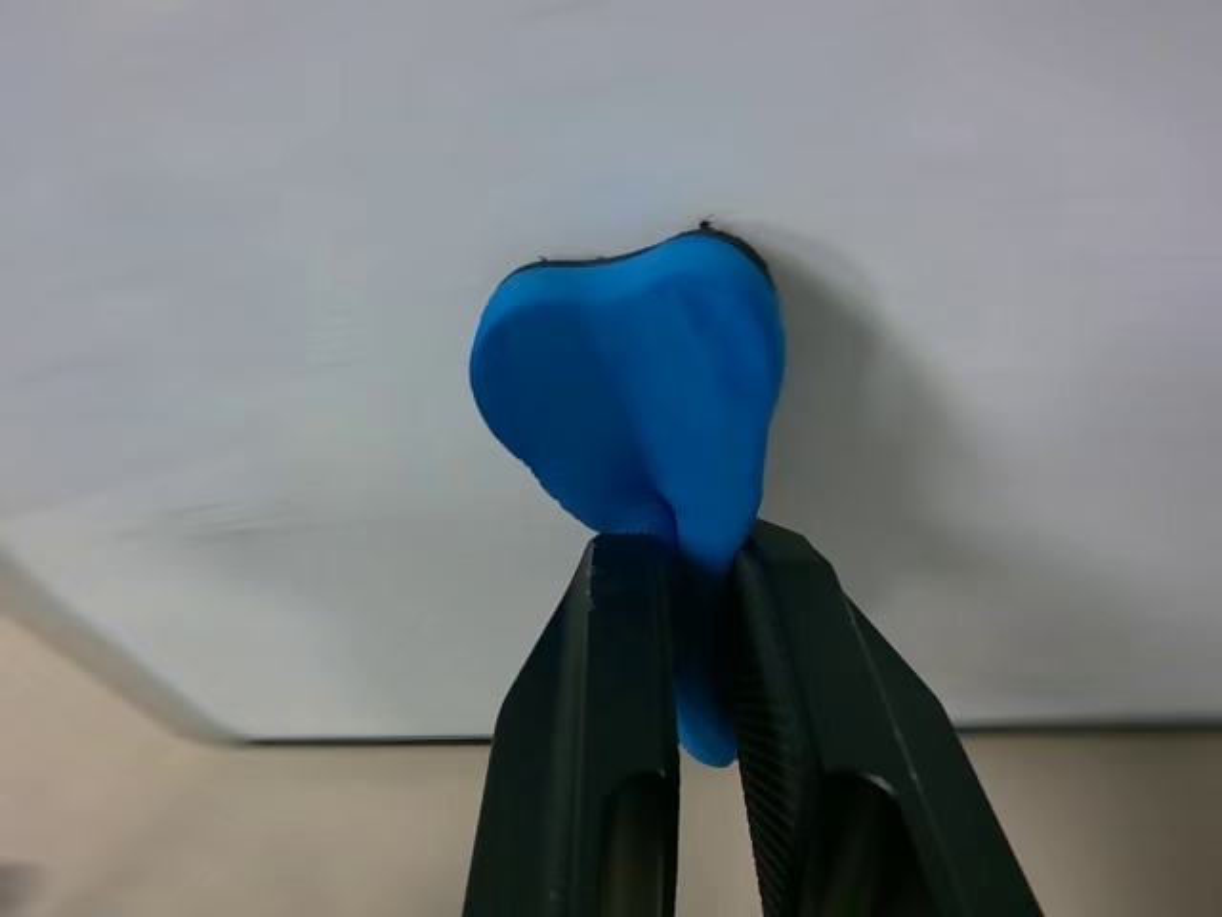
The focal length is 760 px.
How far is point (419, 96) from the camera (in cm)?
7.7
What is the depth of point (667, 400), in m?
0.079
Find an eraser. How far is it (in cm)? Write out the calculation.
Location: (631, 383)
Endpoints: (578, 517), (692, 234)
Apparent span = sqrt((692 - 578)^2 + (517 - 234)^2) = 305 px
True span: about 3.5 cm
Distance from the camera = focal length * true span / apparent span = 760 * 3.5 / 305 = 8.7 cm
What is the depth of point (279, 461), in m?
0.118
